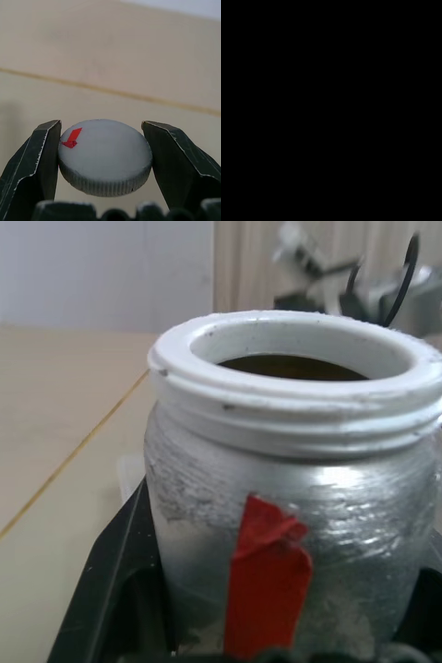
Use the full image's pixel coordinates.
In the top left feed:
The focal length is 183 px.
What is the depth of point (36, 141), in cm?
7.0
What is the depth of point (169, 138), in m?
0.073
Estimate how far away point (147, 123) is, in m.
0.095
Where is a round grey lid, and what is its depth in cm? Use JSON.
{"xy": [104, 157], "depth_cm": 8.1}
